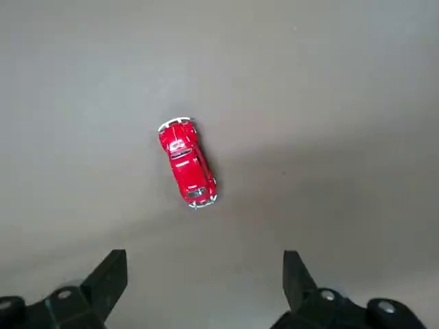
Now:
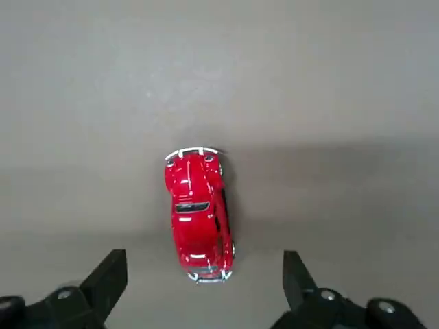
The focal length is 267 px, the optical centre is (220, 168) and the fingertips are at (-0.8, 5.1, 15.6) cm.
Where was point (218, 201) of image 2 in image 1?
[196, 147]
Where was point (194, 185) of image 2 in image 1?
[179, 140]
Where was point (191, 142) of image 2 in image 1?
[172, 115]
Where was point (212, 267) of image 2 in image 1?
[203, 191]
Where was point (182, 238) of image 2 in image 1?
[179, 175]
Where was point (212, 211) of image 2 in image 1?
[194, 154]
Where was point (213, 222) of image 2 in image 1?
[197, 161]
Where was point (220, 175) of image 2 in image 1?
[195, 133]
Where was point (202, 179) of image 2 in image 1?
[183, 136]
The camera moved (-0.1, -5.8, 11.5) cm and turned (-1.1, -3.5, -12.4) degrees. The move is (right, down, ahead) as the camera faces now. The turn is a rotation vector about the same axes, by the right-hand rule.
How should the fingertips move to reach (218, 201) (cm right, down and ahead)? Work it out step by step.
Same point in image 1: (196, 147)
Lens distortion: small
Corrected for the turn = (196, 147) rotated by (1.1, 3.5, 12.4) degrees = (218, 139)
Shift in y = 139 - 201 = -62 px
Pixels from centre = 139 - 168 = -29 px
Depth = (focal length · move down - pixels from centre · move ahead) / shift = (267 · (-5.8) - (-29) · 11.5) / (-62) = (-1548.6 - (-333.5)) / (-62) = -1215.1 / (-62) = 19.6 cm
Right of the camera = (x - centre x) · depth / focal length = (218 - 220) · 19.6 / 267 = -0.1 cm
Down from the camera = (y - centre y) · depth / focal length = (201 - 168) · 19.6 / 267 = 2.4 cm
From the fingertips = (right, down, depth) - fingertips = (-0.1, 2.4, 19.6) - (-0.8, 5.1, 15.6) = (0.7, -2.7, 4.0) cm
Between the fingers? no
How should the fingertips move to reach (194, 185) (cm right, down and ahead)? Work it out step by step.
Same point in image 1: (179, 140)
Lens distortion: small
Corrected for the turn = (179, 140) rotated by (1.1, 3.5, 12.4) degrees = (203, 129)
Shift in y = 129 - 185 = -56 px
Pixels from centre = 129 - 168 = -39 px
Depth = (focal length · move down - pixels from centre · move ahead) / shift = (267 · (-5.8) - (-39) · 11.5) / (-56) = (-1548.6 - (-448.5)) / (-56) = -1100.1 / (-56) = 19.6 cm
Right of the camera = (x - centre x) · depth / focal length = (194 - 220) · 19.6 / 267 = -1.9 cm
Down from the camera = (y - centre y) · depth / focal length = (185 - 168) · 19.6 / 267 = 1.2 cm
From the fingertips = (right, down, depth) - fingertips = (-1.9, 1.2, 19.6) - (-0.8, 5.1, 15.6) = (-1.1, -3.9, 4.0) cm
Between the fingers? no
